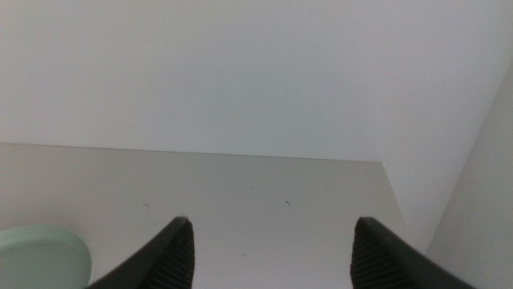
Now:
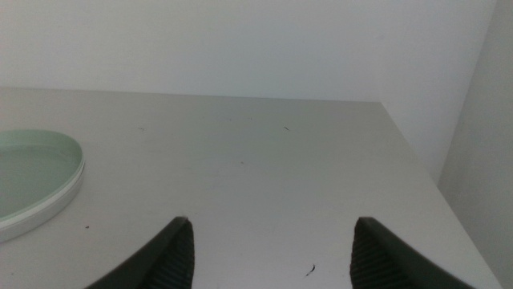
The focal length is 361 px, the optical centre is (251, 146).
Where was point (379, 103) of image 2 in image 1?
[383, 163]
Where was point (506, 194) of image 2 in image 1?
[501, 268]
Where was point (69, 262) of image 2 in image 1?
out of view
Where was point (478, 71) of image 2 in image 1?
[483, 137]
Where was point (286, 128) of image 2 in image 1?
[290, 204]
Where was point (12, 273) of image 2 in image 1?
out of view
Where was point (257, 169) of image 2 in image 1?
[262, 267]
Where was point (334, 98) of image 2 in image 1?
[339, 156]
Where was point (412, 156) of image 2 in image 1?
hidden
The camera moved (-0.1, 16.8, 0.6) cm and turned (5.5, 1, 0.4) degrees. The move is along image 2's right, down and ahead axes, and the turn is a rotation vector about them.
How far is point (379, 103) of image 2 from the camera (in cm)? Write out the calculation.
Same point in image 1: (383, 163)
Lens distortion: small
Corrected for the turn = (383, 163) rotated by (-5.5, -1, -0.4) degrees = (377, 197)
Disparity in y = 197 - 103 = 94 px
Pixels from centre = 197 - 146 = 51 px
Depth = (focal length * move down - pixels from centre * move ahead) / disparity = (361 * 16.8 - 51 * 0.6) / 94 = (6064.8 - 30.6) / 94 = 6034.2 / 94 = 64.2 cm
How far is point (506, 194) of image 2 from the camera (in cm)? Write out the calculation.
Same point in image 1: (501, 268)
Lens distortion: small
Corrected for the turn = (501, 268) rotated by (-5.5, -1, -0.4) degrees = (502, 304)
Disparity in y = 304 - 194 = 110 px
Pixels from centre = 304 - 146 = 158 px
Depth = (focal length * move down - pixels from centre * move ahead) / disparity = (361 * 16.8 - 158 * 0.6) / 110 = (6064.8 - 94.8) / 110 = 5970 / 110 = 54.3 cm
